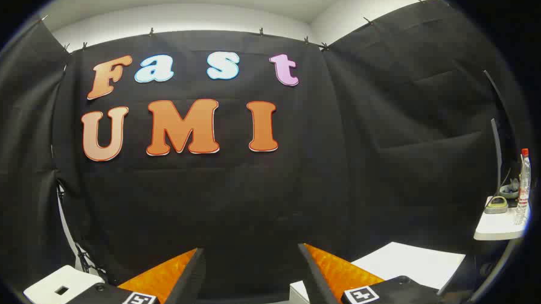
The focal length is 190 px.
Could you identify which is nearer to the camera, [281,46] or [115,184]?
[115,184]

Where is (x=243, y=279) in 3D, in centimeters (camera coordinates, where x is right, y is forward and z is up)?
(-15.9, 104.9, -100.2)

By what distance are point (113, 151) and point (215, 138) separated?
616 millimetres

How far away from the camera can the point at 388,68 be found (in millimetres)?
857

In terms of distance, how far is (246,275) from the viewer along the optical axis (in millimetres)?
1052

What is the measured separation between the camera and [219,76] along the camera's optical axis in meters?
1.047

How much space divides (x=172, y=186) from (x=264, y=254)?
0.750 m

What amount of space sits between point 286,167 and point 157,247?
984 millimetres

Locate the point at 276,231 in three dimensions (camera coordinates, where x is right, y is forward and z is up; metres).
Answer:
(0.048, 1.096, -0.551)

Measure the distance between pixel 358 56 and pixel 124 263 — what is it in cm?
226.4

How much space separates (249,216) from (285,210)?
22.2cm

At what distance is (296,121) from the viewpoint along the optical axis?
1.171 meters

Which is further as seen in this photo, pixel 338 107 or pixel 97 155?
pixel 338 107

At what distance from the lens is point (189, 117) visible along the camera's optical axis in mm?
986

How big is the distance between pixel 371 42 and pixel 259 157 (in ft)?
3.679

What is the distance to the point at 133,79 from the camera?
0.877 metres

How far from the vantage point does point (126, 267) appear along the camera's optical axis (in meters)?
0.823

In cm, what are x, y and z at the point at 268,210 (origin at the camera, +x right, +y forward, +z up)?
(-0.8, 108.6, -39.1)

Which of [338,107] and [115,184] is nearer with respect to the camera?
[115,184]

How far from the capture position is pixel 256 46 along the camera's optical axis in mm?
1145

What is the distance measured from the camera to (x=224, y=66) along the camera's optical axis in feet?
3.484
